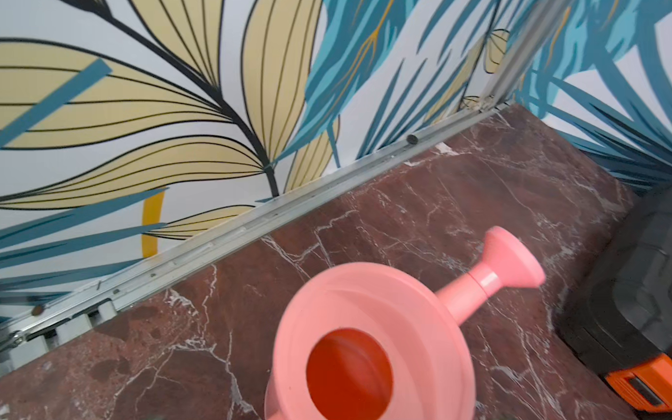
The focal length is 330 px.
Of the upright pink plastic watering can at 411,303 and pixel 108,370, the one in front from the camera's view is the upright pink plastic watering can at 411,303.
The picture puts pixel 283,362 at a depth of 13.8 cm.
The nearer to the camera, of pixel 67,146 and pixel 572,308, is pixel 67,146.
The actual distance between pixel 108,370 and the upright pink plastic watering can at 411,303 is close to 21.6 cm.
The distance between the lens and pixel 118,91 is 20.6 cm.
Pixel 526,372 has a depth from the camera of 28.8 cm.
